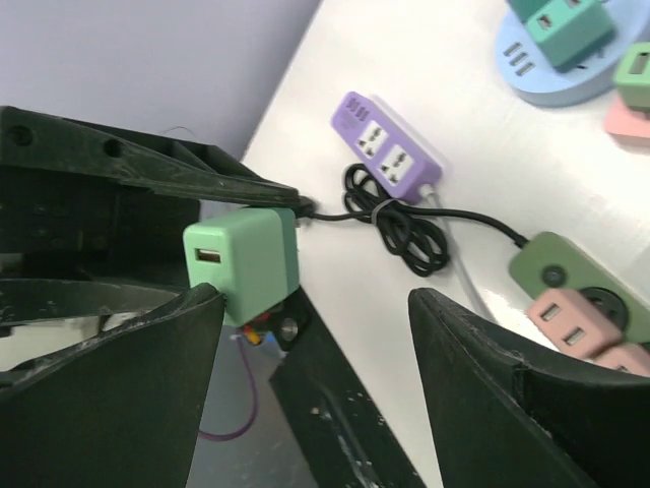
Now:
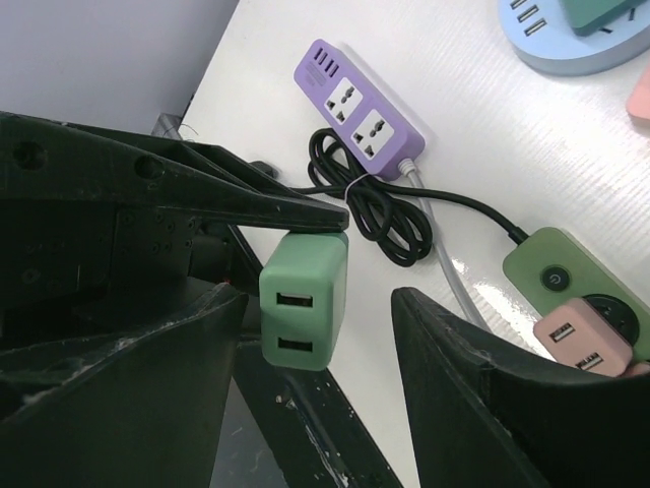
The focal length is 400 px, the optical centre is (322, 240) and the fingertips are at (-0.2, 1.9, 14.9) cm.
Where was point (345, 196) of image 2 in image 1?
[374, 220]
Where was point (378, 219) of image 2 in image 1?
[401, 236]
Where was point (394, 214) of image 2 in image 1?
[414, 230]
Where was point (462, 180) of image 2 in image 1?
[474, 200]
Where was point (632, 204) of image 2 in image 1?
[622, 211]
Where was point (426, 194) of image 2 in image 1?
[442, 213]
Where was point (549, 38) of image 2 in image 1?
[538, 76]
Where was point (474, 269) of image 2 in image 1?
[486, 275]
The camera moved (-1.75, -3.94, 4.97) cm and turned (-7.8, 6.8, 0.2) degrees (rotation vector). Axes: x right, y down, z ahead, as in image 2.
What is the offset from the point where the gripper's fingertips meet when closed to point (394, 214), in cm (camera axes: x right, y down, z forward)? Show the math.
In image 1: (414, 230)
Lens distortion: small
Corrected for the turn = (414, 230) rotated by (7.8, -6.8, -0.2) degrees = (366, 175)
Disparity in y = 175 − 214 = -39 px
Pixels from centre = 175 − 240 = -65 px
Depth = (focal length × move down − pixels from centre × move ahead) ÷ disparity = (400 × (-3.94) − (-65) × 4.97) ÷ (-39) = (-1576 − (-323.05)) ÷ (-39) = -1252.95 ÷ (-39) = 32.1 cm
Right of the camera = (x − centre x) × depth ÷ focal length = (394 − 322) × 32.1 ÷ 400 = 5.8 cm
Down from the camera = (y − centre y) × depth ÷ focal length = (214 − 240) × 32.1 ÷ 400 = -2.1 cm
Offset = (right, down, depth) − fingertips = (5.8, -2.1, 32.1) − (-0.2, 1.9, 14.9) = (6.0, -4.0, 17.2) cm
Between the fingers? no
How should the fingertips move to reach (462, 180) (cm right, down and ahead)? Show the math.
In image 1: (474, 200)
Lens distortion: small
Corrected for the turn = (474, 200) rotated by (7.8, -6.8, -0.2) degrees = (424, 146)
Disparity in x = 424 − 462 = -38 px
Pixels from centre = 424 − 322 = 102 px
Depth = (focal length × move right − pixels from centre × move ahead) ÷ disparity = (400 × (-1.75) − 102 × 4.97) ÷ (-38) = (-700 − 506.94) ÷ (-38) = -1206.94 ÷ (-38) = 31.8 cm
Right of the camera = (x − centre x) × depth ÷ focal length = (462 − 322) × 31.8 ÷ 400 = 11.1 cm
Down from the camera = (y − centre y) × depth ÷ focal length = (180 − 240) × 31.8 ÷ 400 = -4.8 cm
Offset = (right, down, depth) − fingertips = (11.1, -4.8, 31.8) − (-0.2, 1.9, 14.9) = (11.3, -6.7, 16.9) cm
Between the fingers? no
